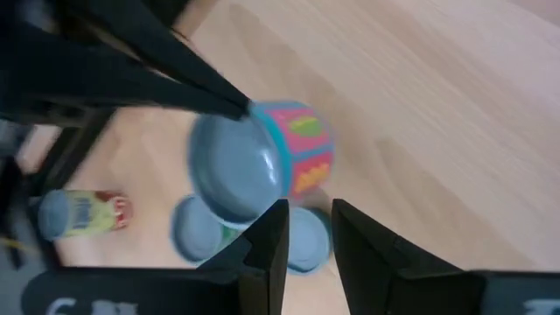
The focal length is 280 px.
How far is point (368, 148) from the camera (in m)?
0.236
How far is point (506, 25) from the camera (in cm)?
20.2
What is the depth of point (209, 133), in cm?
15.5
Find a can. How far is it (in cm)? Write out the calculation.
Pixel: (79, 213)
Endpoints: (82, 191), (87, 234)
Span in the image = √((87 - 82)² + (234 - 191)²) = 43 px
Actual span ≈ 5.9 cm
Distance = focal length × actual span / span in the image = 280 × 5.9 / 43 = 38.4 cm
